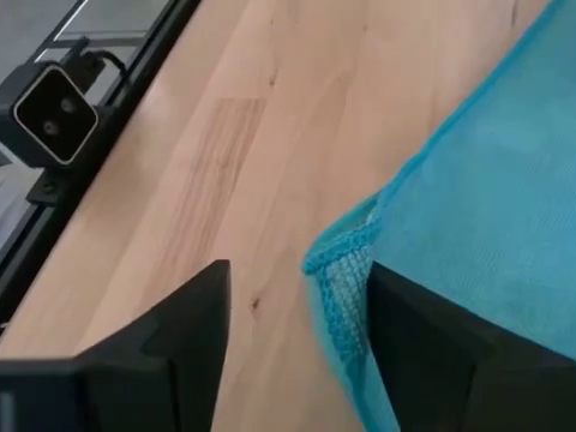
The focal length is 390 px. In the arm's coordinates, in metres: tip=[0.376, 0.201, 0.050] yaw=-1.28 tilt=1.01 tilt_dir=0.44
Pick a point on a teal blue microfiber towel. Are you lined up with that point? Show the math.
Teal blue microfiber towel: pixel (508, 220)
Where the gripper would land if lowered vertically: (326, 345)
Gap right in the picture ≈ 0.079 m
Gap up in the picture ≈ 0.043 m
Picture right, in the arm's axes = (cos(yaw), sin(yaw)) = (cos(-1.28), sin(-1.28)) = (0.287, -0.958)
Picture up, in the arm's axes = (-sin(yaw), cos(yaw)) = (0.958, 0.287)
Move = gap right · picture right + gap up · picture up = 0.079 · (0.287, -0.958) + 0.043 · (0.958, 0.287) = (0.064, -0.063) m
Target = tip + move = (0.376, 0.201) + (0.064, -0.063) = (0.440, 0.138) m
Distance to move = √(0.064² + (-0.063)²) = 0.090 m
Lined up (within 0.02 m)? 0.090 ≥ 0.02, so no
